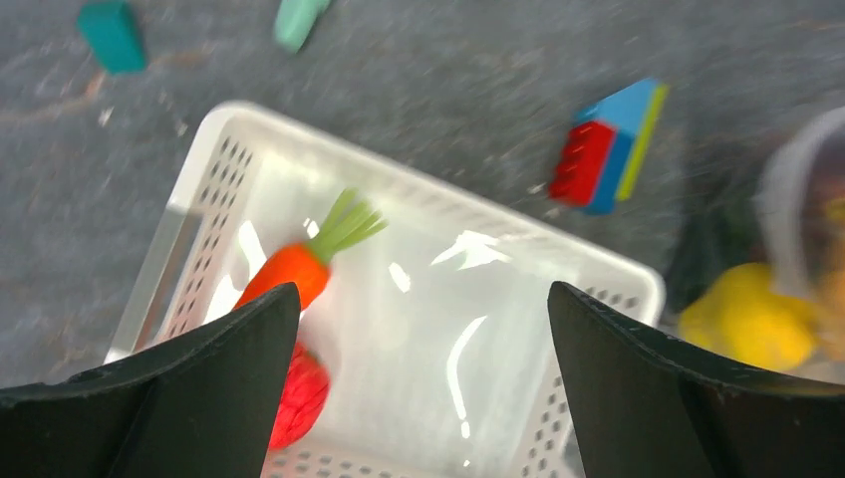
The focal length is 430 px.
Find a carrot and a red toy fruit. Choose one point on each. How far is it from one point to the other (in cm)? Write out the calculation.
Carrot: pixel (297, 264), depth ≈ 27.9 cm
Red toy fruit: pixel (306, 383), depth ≈ 26.3 cm
Gap across the image ≈ 7.3 cm
Depth gap = 27.9 − 26.3 = 1.6 cm
Distance = √(gap across the image² + depth gap²) = √(7.3² + 1.6²) = 7.5 cm
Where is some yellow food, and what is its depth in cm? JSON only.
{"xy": [746, 323], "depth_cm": 28.5}
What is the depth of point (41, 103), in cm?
28.2
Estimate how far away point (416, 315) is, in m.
0.33
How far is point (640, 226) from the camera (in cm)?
37.1
